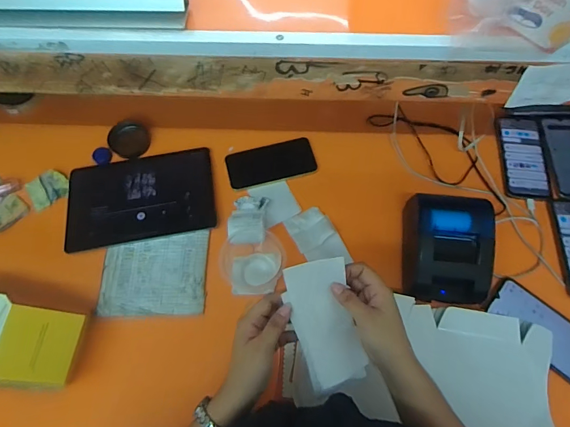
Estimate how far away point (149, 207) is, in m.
0.638
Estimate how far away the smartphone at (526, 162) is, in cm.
67.3
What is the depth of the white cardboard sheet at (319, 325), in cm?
40.7
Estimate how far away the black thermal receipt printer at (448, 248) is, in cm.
56.0
